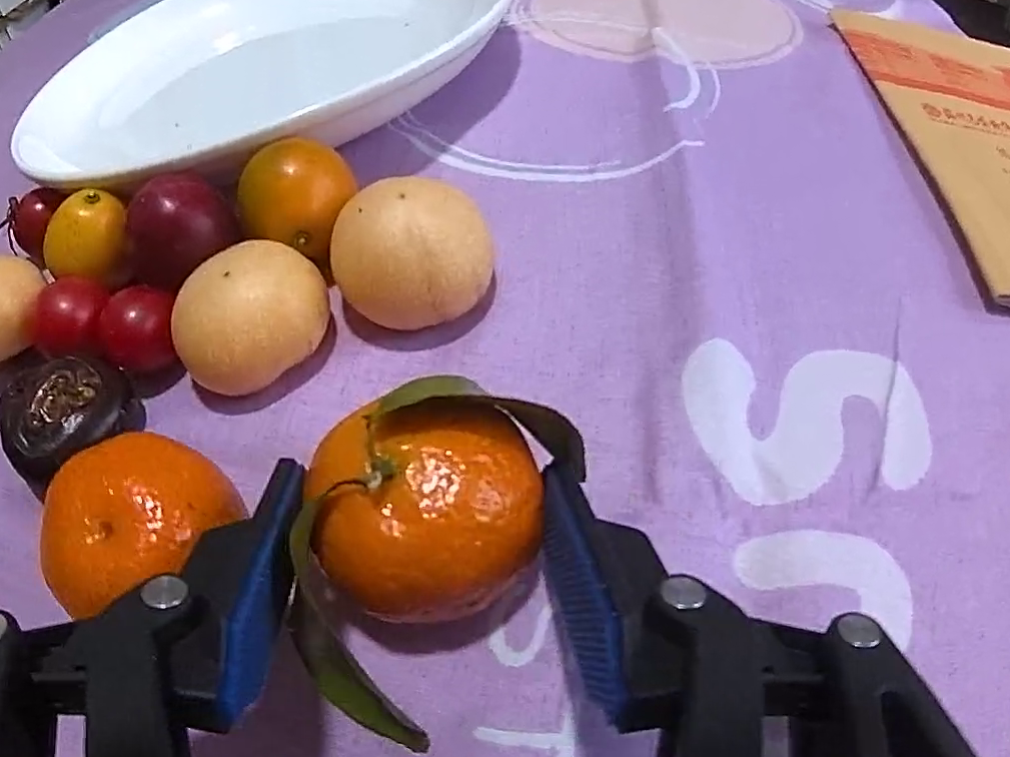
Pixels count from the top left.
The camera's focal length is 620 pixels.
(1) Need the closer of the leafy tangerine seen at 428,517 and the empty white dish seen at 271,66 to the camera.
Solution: The leafy tangerine
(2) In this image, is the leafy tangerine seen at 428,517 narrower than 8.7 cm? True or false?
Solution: True
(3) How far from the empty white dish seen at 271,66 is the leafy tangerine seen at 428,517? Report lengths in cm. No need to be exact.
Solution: 27 cm
